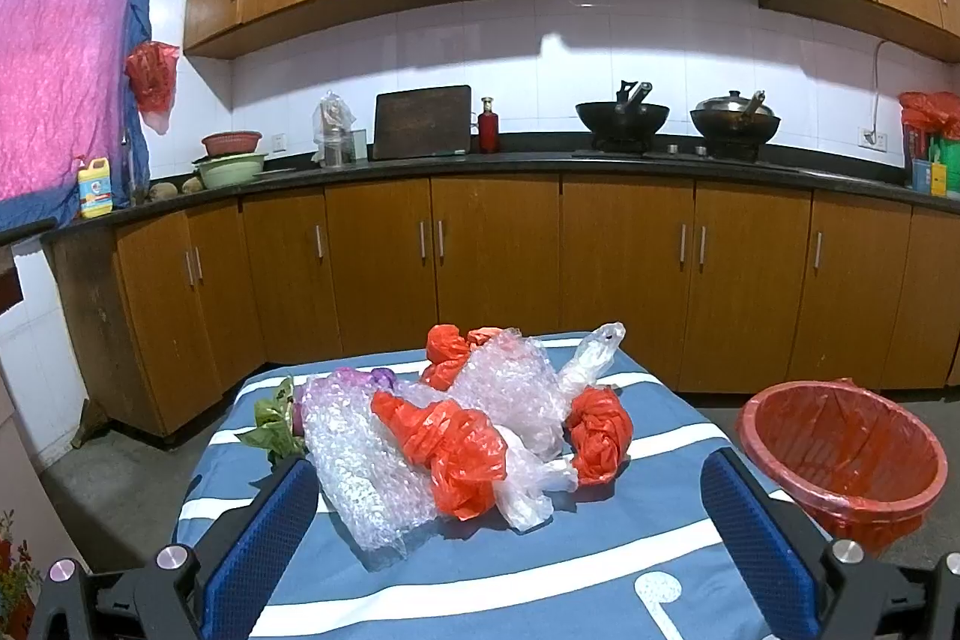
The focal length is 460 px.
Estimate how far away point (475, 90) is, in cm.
168.4
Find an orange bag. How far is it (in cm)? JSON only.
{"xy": [447, 348], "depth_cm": 49.3}
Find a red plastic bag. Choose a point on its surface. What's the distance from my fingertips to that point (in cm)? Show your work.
Where the fingertips would meet: pixel (510, 444), depth ≈ 13.1 cm
Red plastic bag: pixel (601, 426), depth ≈ 39.5 cm
Ahead = object depth − fingertip depth = 39.5 − 13.1 = 26.4 cm
Right of the fingertips ≈ 7.9 cm
Down from the fingertips ≈ 5.6 cm
Total distance = √(ahead² + right² + down²) = √(26.4² + 7.9² + 5.6²) = 28.1 cm
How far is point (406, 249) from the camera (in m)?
1.371
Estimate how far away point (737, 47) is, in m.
1.429
